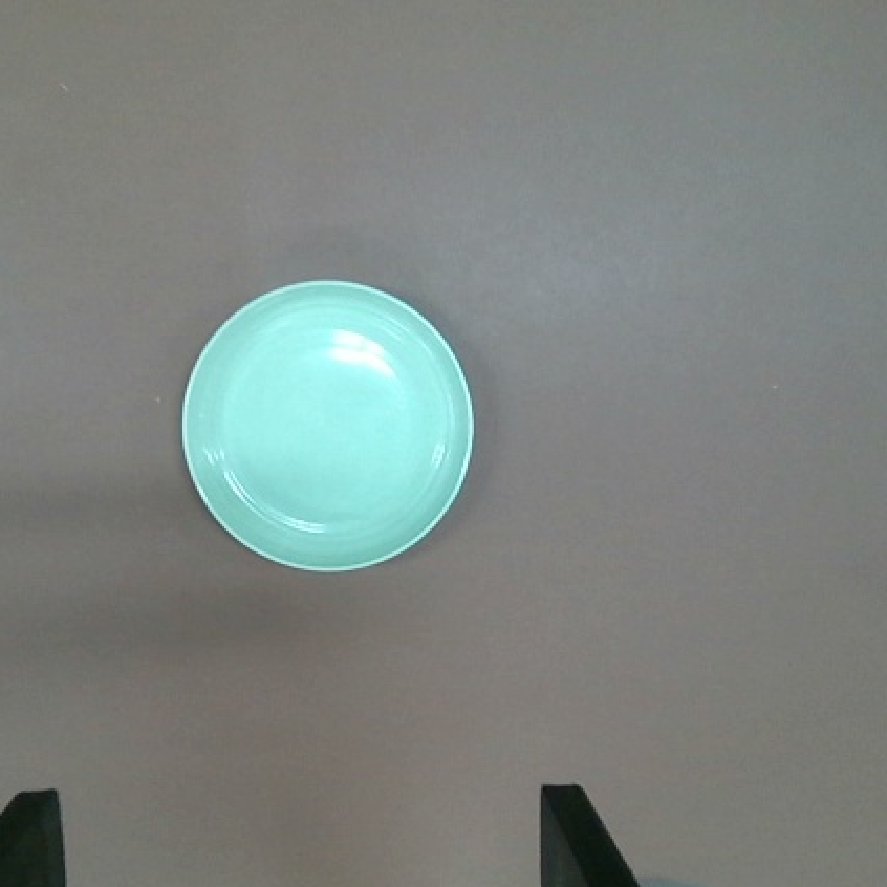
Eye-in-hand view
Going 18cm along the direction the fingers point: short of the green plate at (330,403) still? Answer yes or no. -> yes
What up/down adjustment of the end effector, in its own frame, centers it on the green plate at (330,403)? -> up 8.4cm
